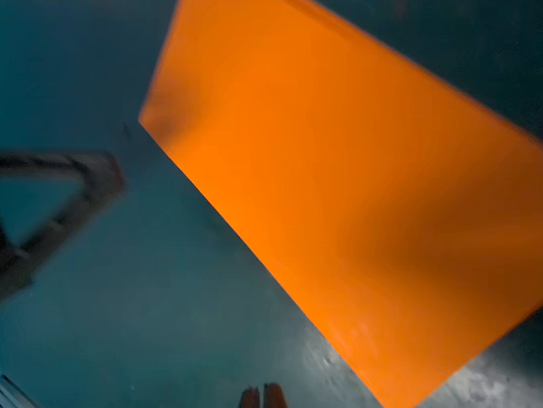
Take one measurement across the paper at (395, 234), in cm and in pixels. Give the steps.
True span ≈ 20.8 cm
Opposite edges: (152, 83), (527, 316)
Span in the image = √((527 − 152)² + (316 − 83)²) = 441 px
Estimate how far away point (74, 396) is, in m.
0.351
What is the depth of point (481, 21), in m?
0.102
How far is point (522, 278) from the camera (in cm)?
10.3
